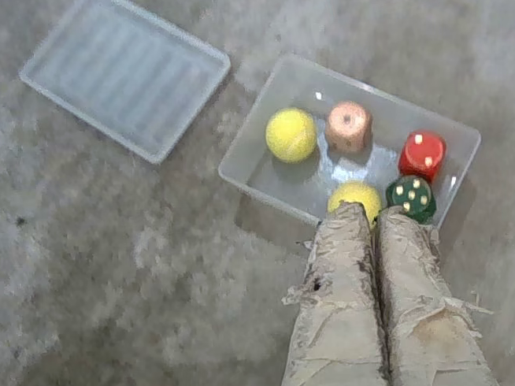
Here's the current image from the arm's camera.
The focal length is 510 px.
### Express the location of the yellow-green ball relative to the camera as a 3D vector in meters, with the axes being x right, y up, z forward.
(-0.041, 0.142, 0.620)

### Where would the die be in the camera's coordinate system (x right, y up, z forward)? Give x, y, z in meters.
(0.115, 0.114, 0.602)

